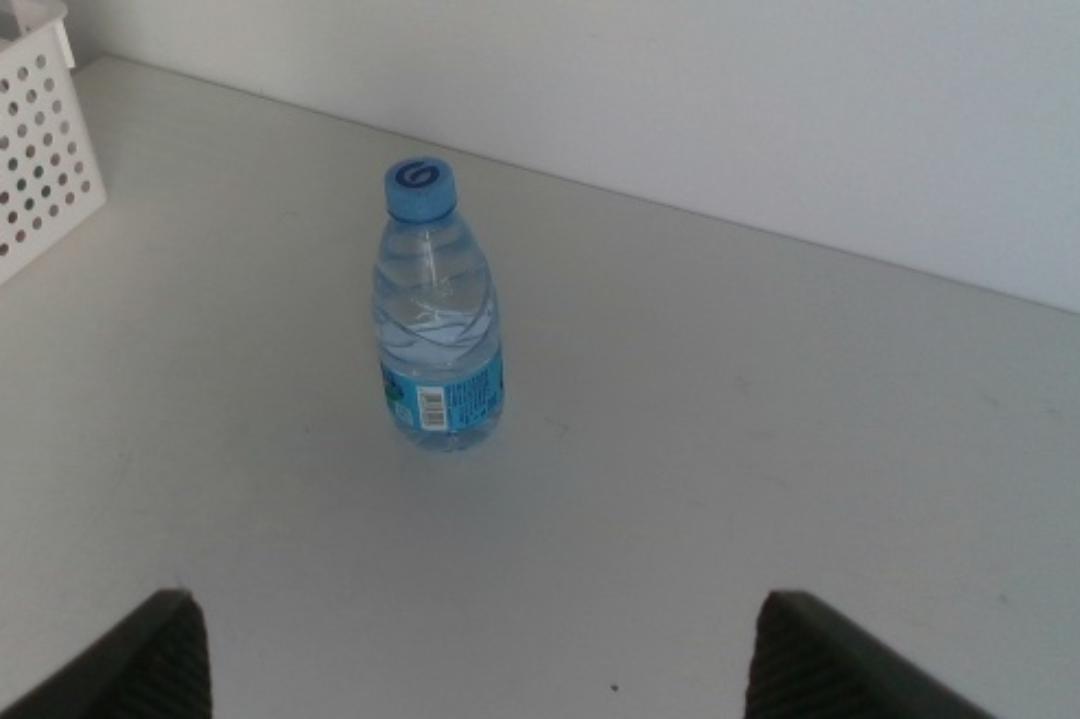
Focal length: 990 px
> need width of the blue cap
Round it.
Around 3 cm
